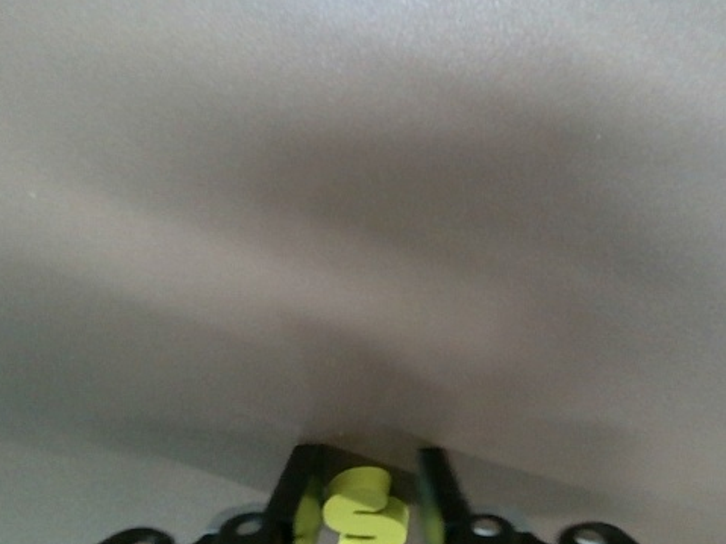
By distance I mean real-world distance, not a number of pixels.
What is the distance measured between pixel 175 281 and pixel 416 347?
0.06 meters

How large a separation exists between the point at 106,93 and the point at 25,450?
0.339 feet

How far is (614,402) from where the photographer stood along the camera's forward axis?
0.458 feet

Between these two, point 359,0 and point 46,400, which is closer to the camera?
point 359,0

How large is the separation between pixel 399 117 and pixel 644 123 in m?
0.05

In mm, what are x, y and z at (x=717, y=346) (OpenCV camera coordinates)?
(83, 17, 131)

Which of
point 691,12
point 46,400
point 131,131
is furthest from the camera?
point 46,400

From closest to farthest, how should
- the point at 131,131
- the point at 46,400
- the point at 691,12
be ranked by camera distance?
1. the point at 691,12
2. the point at 131,131
3. the point at 46,400

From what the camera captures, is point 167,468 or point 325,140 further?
point 167,468

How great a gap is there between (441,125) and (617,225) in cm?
4.4

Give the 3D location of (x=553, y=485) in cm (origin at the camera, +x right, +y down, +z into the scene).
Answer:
(5.0, 5.6, 15.1)

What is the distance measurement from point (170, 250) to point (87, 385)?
0.154 feet

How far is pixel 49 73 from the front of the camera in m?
0.13

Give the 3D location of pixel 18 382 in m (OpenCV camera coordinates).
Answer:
(-0.090, 0.029, 0.160)

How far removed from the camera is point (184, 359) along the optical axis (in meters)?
0.15

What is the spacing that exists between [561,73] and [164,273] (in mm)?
100

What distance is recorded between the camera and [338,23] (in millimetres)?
117

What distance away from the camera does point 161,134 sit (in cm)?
13.0

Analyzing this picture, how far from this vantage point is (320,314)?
0.14m

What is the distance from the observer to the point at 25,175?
0.14m

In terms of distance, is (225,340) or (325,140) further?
(225,340)

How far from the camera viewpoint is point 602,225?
12.4 cm

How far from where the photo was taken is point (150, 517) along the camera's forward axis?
0.17 meters
